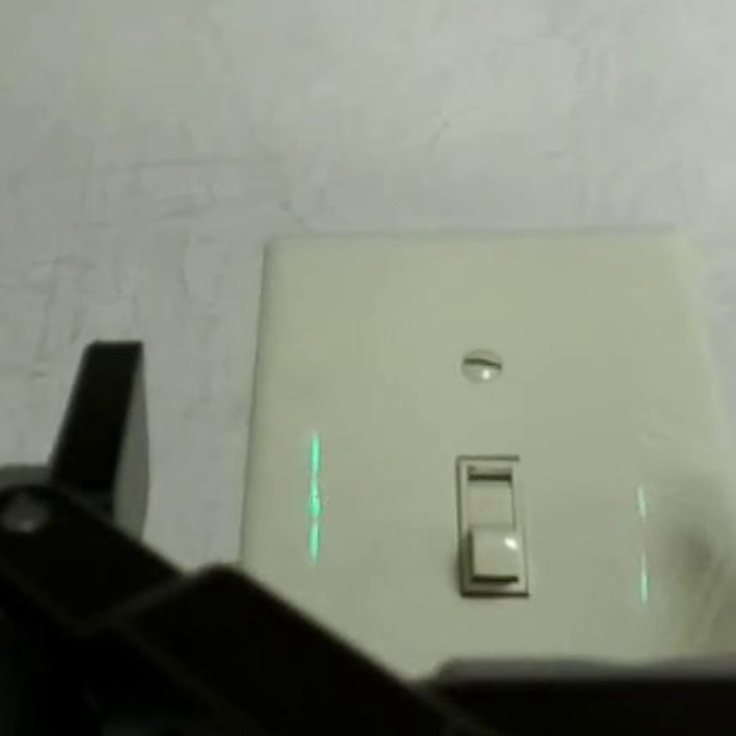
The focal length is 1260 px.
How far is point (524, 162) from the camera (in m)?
0.250
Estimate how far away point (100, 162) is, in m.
0.266
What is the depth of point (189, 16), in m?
0.291
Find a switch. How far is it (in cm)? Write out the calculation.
Position in the image: (496, 409)
Endpoints: (248, 461), (722, 439)
Size in pixels = √((722 - 248)² + (461 - 439)²) = 475 px
True size ≈ 7.8 cm
Distance = focal length · true size / size in pixels = 1260 · 7.8 / 475 = 20.7 cm
